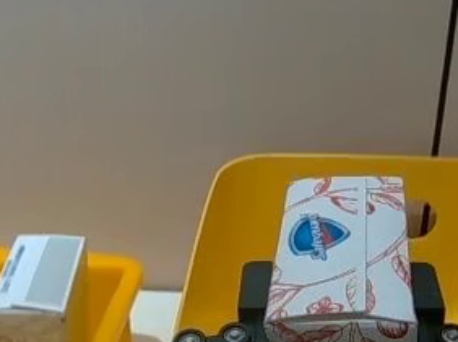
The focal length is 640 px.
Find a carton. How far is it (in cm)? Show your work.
Position in the image: (338, 316)
Edges: (268, 298), (411, 296)
Span in the image = sqrt((411 - 268)**2 + (298 - 296)**2) = 143 px
True span ~ 3.4 cm
Depth = focal length * true span / span in the image = 640 * 3.4 / 143 = 15.2 cm
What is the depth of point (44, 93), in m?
0.398
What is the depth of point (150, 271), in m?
0.458
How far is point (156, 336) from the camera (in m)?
0.419
